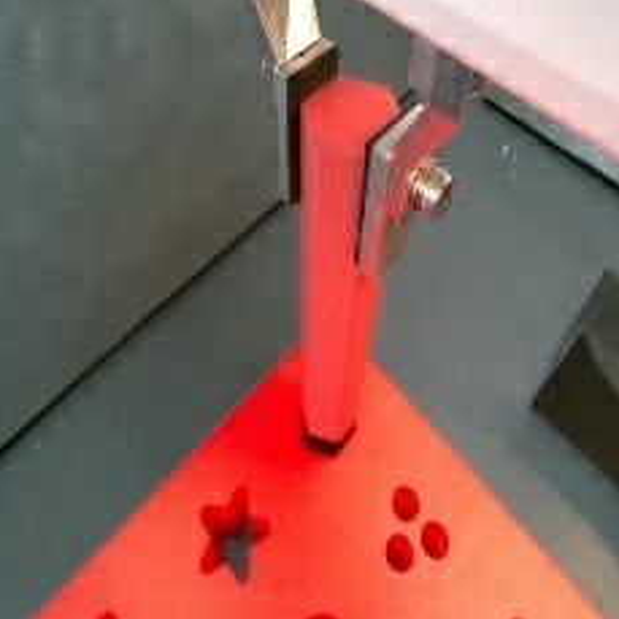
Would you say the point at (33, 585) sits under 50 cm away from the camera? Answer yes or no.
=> Yes.
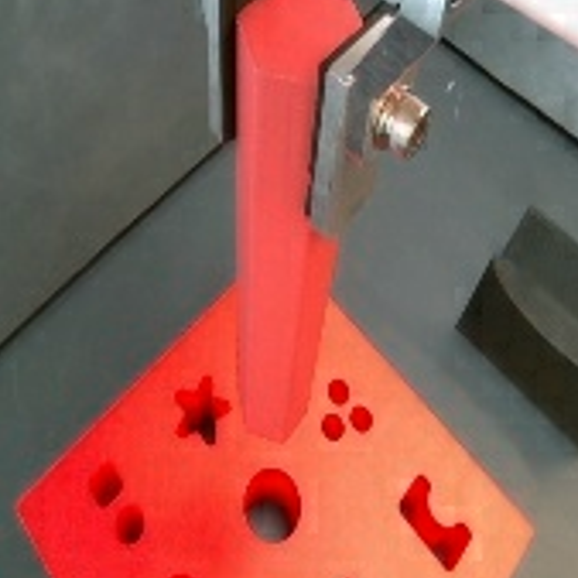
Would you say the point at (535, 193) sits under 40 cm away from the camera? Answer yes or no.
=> No.
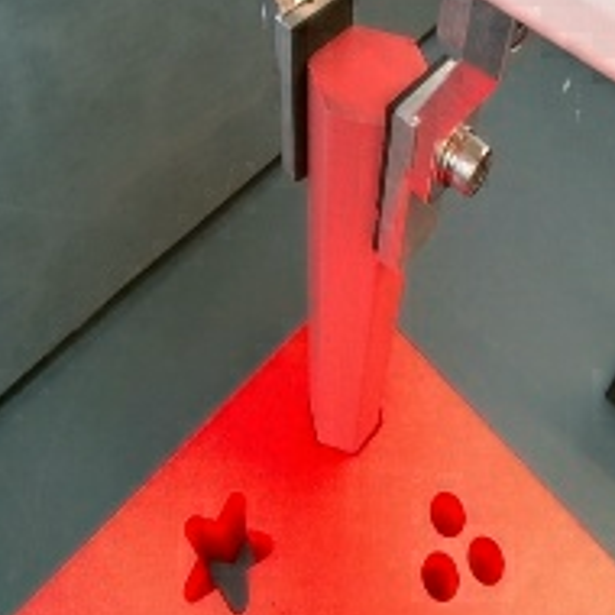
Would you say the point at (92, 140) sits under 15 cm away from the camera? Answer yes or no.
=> No.
